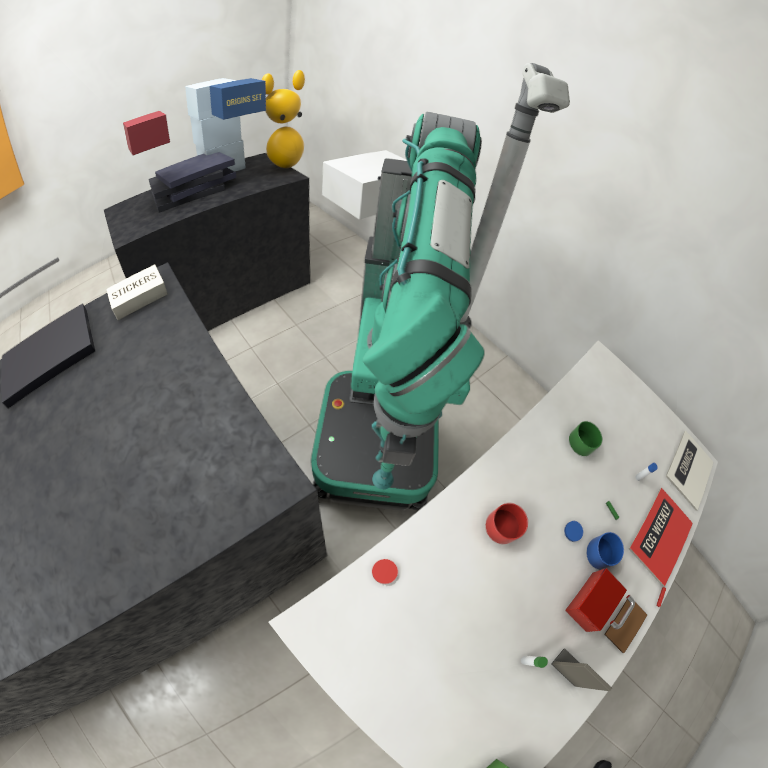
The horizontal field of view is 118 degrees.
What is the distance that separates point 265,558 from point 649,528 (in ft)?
3.482

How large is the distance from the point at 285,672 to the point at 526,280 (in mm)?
2109

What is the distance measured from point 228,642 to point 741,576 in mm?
2719

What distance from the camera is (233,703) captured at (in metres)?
0.980

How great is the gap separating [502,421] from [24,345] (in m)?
2.097

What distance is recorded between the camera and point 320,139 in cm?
244.9

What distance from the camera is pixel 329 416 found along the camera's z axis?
1.495m

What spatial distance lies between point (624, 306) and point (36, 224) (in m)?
3.741

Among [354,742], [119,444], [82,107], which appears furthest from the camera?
[82,107]

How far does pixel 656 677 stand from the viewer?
1085 millimetres

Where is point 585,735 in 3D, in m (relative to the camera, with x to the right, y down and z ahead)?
(0.897, 1.564, 0.949)

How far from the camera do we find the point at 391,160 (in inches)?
32.34

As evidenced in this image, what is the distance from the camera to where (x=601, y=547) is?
0.796m

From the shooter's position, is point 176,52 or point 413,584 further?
point 176,52

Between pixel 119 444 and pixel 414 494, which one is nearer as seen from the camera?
pixel 119 444

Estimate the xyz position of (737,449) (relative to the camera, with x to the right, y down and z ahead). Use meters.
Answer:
(1.641, 0.304, 1.158)

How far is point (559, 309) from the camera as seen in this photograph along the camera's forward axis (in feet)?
5.638

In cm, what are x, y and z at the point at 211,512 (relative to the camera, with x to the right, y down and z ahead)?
(-34.4, 25.6, 65.9)

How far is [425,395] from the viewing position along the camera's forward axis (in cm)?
28.7

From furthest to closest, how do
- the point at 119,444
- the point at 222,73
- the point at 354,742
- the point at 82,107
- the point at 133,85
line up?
the point at 222,73, the point at 133,85, the point at 82,107, the point at 354,742, the point at 119,444

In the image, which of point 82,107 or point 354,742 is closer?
point 354,742

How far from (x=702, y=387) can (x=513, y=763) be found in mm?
1589

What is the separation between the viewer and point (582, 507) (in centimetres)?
86.5
